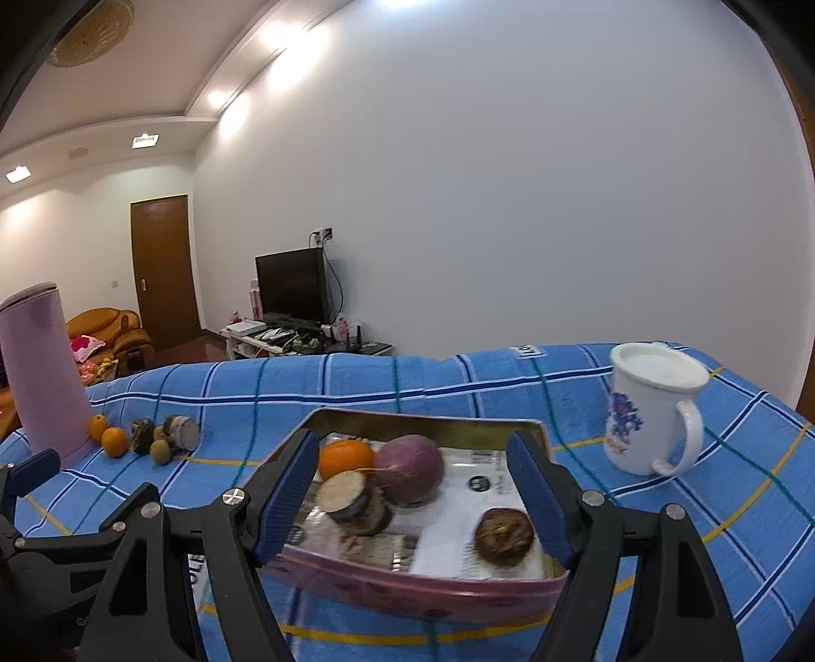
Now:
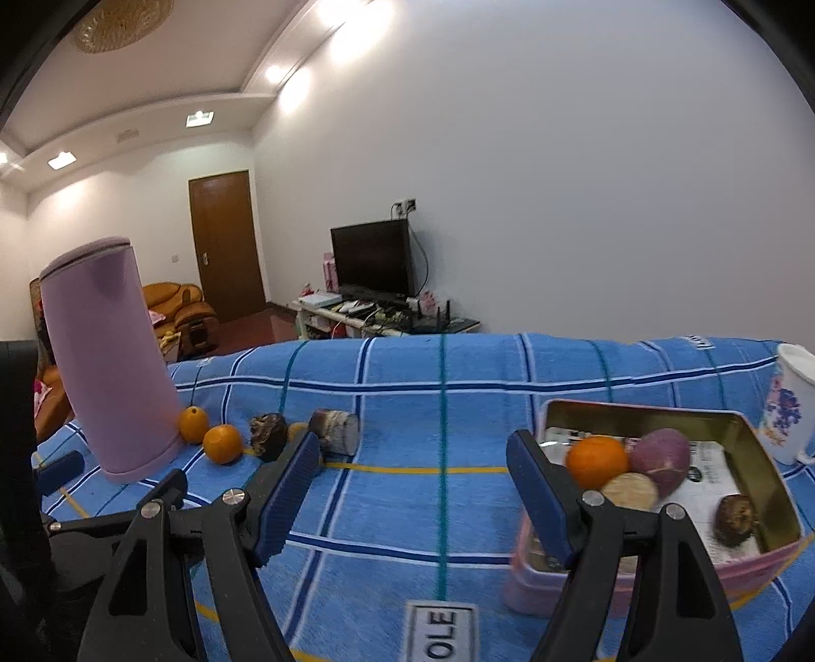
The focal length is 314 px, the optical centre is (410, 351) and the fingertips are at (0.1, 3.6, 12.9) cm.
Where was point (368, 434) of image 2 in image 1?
[206, 435]
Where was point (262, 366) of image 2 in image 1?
[146, 385]
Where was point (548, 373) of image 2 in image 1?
[341, 387]
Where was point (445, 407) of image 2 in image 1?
[256, 415]
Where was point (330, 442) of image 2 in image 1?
[173, 439]
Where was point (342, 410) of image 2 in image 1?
[186, 416]
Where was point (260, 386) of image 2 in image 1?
[143, 400]
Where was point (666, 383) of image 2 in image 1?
[466, 393]
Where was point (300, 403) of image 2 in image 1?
[166, 412]
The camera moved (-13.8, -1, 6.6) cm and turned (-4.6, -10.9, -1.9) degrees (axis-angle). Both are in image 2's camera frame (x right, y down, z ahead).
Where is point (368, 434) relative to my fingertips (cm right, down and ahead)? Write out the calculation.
Match in image 1: (206, 435)
Lens distortion: too large to triangulate
Depth: about 27.0 cm
Right of the camera: about -3.7 cm
Down from the camera: about 7.4 cm
From the fingertips = (right, down, depth) - fingertips = (-3.7, 7.4, 27.0) - (0.1, 3.6, 12.9) = (-3.8, 3.8, 14.1) cm
Would the fingertips close on that exact spot? no
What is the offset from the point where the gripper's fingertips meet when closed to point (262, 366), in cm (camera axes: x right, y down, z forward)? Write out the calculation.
Match in image 1: (146, 385)
Lens distortion: too large to triangulate
Depth: about 31.7 cm
Right of the camera: about -16.3 cm
Down from the camera: about 1.7 cm
From the fingertips = (right, down, depth) - fingertips = (-16.3, 1.7, 31.7) - (0.1, 3.6, 12.9) = (-16.4, -1.9, 18.8) cm
Would the fingertips close on that exact spot? no
